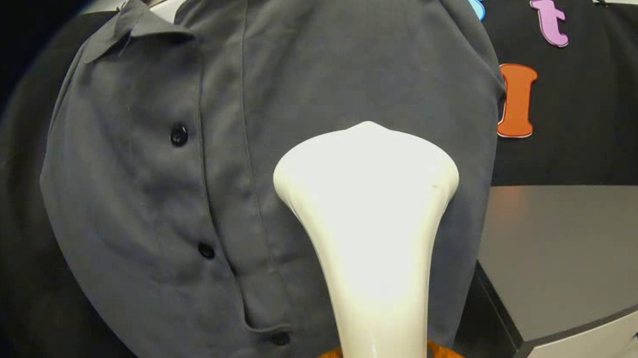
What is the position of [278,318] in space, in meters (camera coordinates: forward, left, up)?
(0.201, 0.040, -0.128)

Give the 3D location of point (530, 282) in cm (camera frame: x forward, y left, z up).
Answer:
(18.9, -20.0, -10.9)

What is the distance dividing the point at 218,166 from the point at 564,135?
3.998 feet

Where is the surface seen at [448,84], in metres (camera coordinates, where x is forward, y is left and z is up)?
(0.177, -0.088, 0.084)

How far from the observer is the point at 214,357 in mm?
221

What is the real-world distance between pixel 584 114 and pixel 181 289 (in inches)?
54.91

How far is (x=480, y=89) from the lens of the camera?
0.175 metres

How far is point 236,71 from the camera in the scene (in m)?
0.182

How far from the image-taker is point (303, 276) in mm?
195

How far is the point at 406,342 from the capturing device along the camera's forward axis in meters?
0.089

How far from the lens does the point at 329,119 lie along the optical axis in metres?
0.183

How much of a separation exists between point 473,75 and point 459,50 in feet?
0.089

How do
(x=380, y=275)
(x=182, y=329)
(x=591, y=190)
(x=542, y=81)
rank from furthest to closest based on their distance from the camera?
(x=542, y=81)
(x=591, y=190)
(x=182, y=329)
(x=380, y=275)

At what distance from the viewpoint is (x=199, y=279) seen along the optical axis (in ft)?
0.690

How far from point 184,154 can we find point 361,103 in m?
0.132

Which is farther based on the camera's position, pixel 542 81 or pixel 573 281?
pixel 542 81

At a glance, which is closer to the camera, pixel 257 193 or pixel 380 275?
pixel 380 275

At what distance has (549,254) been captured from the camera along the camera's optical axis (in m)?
0.217

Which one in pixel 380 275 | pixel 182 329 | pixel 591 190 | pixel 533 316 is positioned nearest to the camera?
pixel 380 275

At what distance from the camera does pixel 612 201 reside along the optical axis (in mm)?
295

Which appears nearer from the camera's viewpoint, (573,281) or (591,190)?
(573,281)

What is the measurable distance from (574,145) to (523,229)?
0.968m

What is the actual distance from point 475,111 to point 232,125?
17.4 cm
